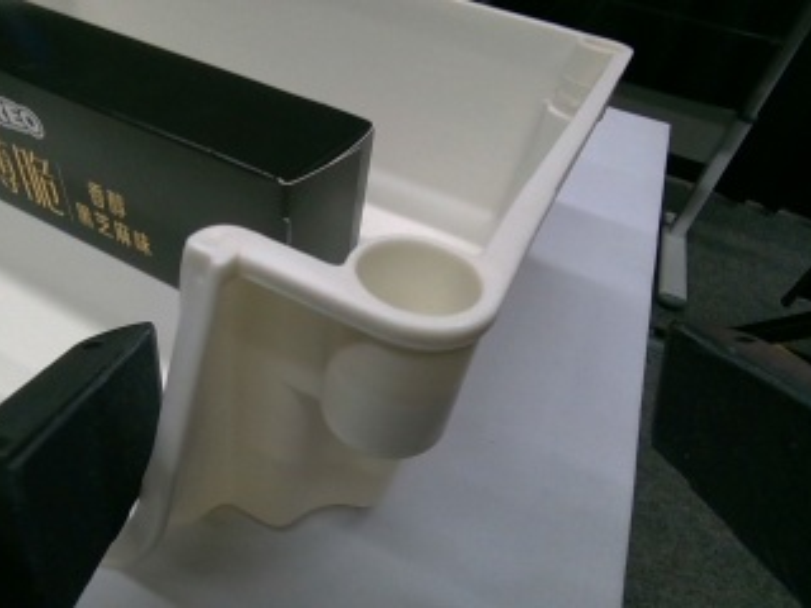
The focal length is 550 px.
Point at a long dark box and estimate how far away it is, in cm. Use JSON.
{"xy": [140, 145], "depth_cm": 14.8}
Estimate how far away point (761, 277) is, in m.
1.742
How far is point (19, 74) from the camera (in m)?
0.157
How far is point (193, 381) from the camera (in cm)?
7.1
